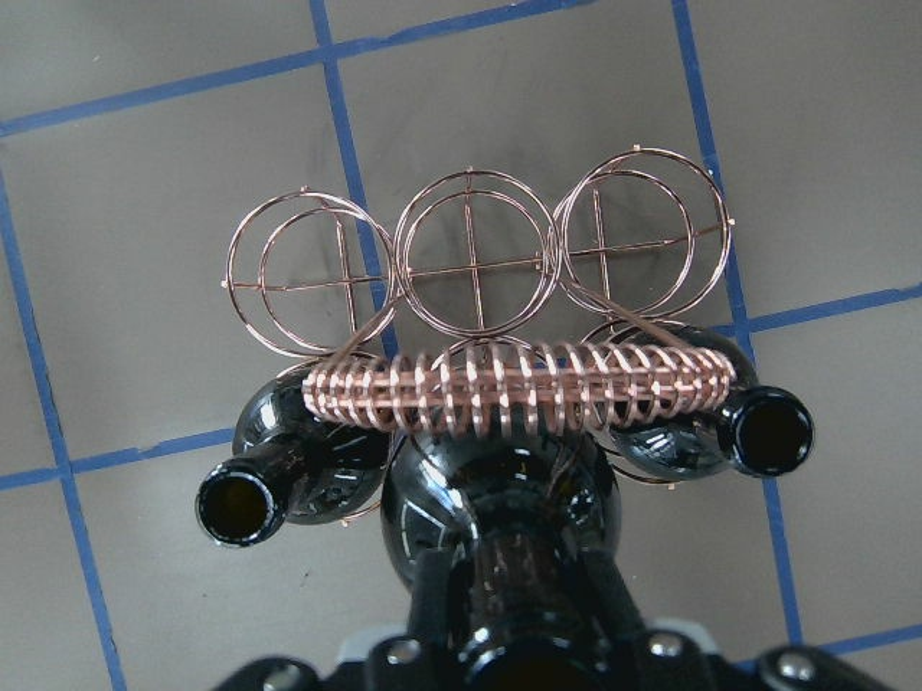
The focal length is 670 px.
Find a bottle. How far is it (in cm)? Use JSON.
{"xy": [298, 468], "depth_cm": 23.7}
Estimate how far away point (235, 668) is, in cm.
47.9
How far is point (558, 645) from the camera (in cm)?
11.0
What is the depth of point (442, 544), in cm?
17.4
